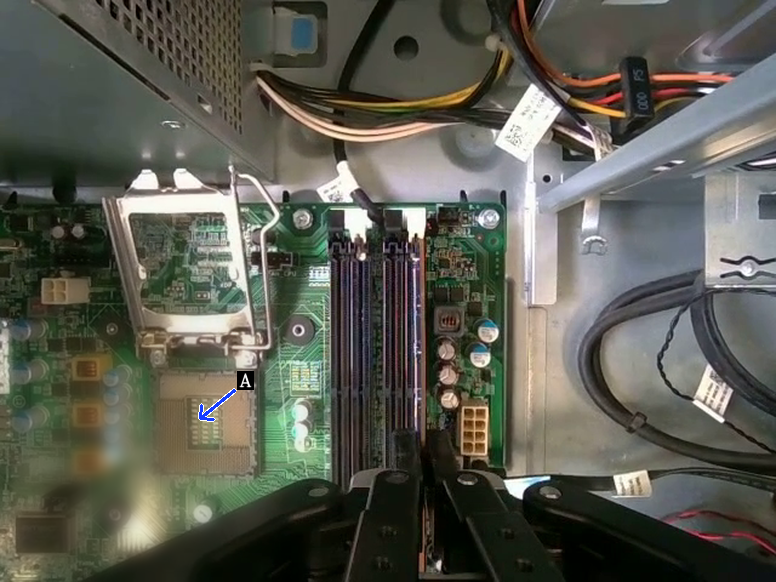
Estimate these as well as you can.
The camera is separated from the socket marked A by 0.190m.
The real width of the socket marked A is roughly 0.039m.
